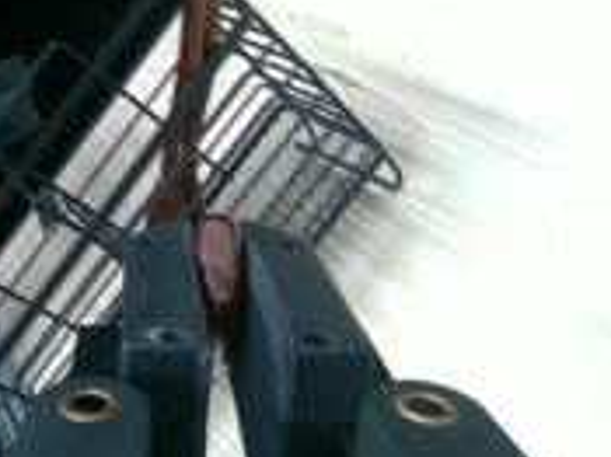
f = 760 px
Prompt: At what distance from the camera does the point at 480,298 appear in inches?
Response: 12.8

Prompt: how far the point at 487,207 from the point at 322,364
Measure in inches.
Response: 10.8

Prompt: Let me know whether the point at 228,207 is farther from the camera than 37 inches.
Response: no

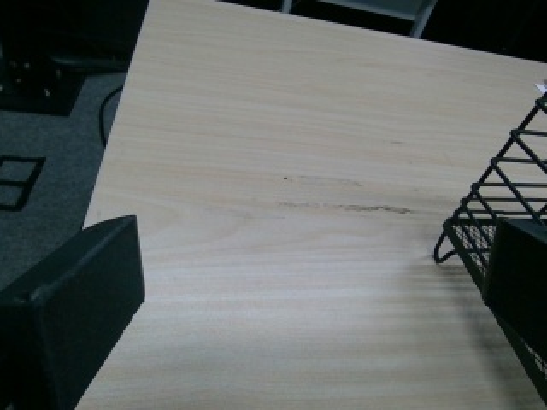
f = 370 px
Prompt: At what distance from the camera does the point at 385,154 appear in inches?
Response: 11.9

Prompt: how far the point at 385,154 from the point at 245,135
Measure in inches.
Response: 4.5

Prompt: Let me know whether the point at 428,154 is farther from the camera than 29 inches.
Response: no

